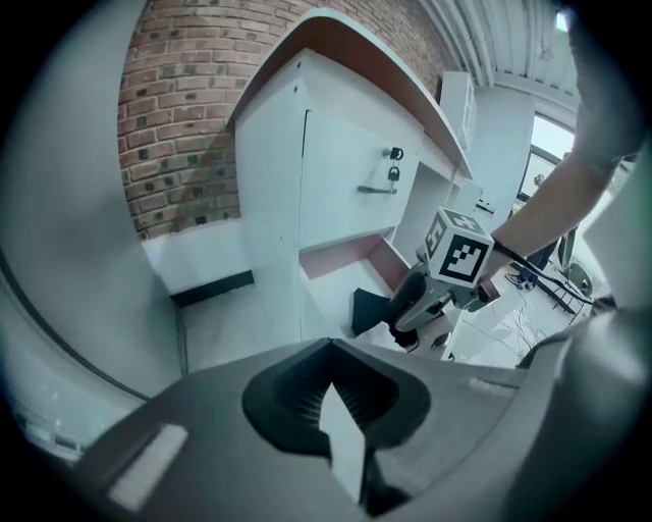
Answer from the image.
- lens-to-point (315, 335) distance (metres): 0.31
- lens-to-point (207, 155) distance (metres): 0.42
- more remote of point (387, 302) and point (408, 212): point (408, 212)
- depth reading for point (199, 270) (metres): 0.56
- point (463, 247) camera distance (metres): 0.13
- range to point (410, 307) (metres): 0.22
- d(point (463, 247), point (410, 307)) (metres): 0.12
